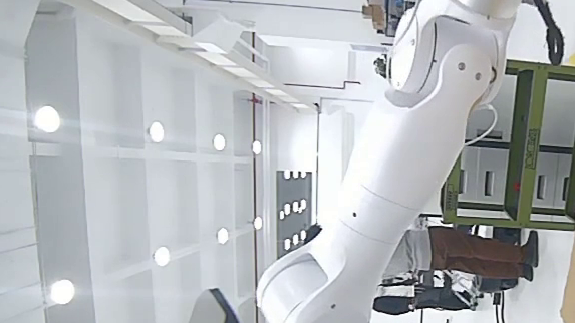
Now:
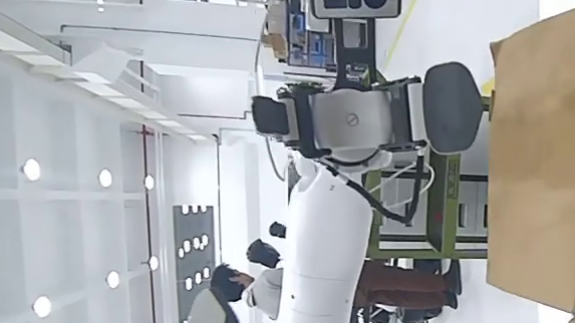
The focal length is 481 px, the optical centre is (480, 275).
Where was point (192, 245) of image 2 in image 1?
[291, 208]
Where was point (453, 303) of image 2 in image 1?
[528, 275]
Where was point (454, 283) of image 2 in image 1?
[530, 255]
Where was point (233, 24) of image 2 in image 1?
out of view
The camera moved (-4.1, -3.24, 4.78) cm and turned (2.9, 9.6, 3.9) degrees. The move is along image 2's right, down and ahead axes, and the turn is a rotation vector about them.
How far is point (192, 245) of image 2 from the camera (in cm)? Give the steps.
In image 1: (291, 208)
Lens distortion: small
Corrected for the turn = (291, 208) rotated by (-2.9, -9.6, -3.9) degrees = (188, 245)
Shift in x = 188 − 192 = -4 px, too small to triangulate
Estimated depth ≈ 592.9 cm
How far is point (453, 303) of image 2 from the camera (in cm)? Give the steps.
In image 1: (528, 275)
Lens distortion: small
Corrected for the turn = (528, 275) rotated by (-2.9, -9.6, -3.9) degrees = (448, 299)
Shift in x = 448 − 453 = -5 px, too small to triangulate
Estimated depth ≈ 338.1 cm
